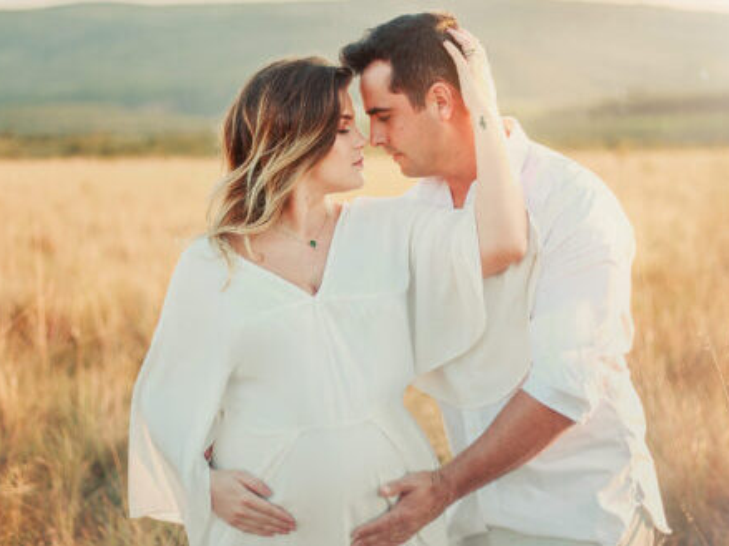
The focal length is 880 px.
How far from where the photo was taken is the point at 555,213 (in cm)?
243

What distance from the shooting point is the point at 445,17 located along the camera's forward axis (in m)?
2.70

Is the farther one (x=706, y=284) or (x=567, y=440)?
(x=706, y=284)

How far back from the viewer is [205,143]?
49.5 m

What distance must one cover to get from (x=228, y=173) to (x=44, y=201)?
33.4ft

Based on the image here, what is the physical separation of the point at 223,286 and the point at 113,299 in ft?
14.6

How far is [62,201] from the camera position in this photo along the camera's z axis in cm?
1216

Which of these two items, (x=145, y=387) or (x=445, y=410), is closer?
(x=145, y=387)

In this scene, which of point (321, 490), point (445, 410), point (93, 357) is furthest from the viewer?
point (93, 357)

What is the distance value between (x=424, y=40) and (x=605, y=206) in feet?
2.42

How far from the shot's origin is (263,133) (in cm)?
225

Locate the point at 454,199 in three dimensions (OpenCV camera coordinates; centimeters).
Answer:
(30, -24, 292)

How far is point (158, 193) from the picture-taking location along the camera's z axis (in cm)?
1419

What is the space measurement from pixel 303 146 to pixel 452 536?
130cm

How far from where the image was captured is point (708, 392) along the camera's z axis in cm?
463

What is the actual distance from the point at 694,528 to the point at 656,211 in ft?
24.6

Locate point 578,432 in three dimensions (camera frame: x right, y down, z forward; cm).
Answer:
(59, 44, 243)

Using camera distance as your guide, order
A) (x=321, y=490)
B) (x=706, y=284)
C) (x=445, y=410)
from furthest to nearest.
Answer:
1. (x=706, y=284)
2. (x=445, y=410)
3. (x=321, y=490)

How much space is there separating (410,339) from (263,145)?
65 cm

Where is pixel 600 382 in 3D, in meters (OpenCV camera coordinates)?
(0.62, 0.29, 2.31)

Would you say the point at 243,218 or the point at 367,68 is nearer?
the point at 243,218

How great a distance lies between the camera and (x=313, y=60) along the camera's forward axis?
89.4 inches

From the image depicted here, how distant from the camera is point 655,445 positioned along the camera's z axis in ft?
13.1
